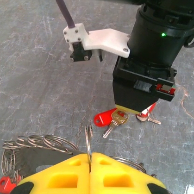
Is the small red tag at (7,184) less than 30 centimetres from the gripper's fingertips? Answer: Yes
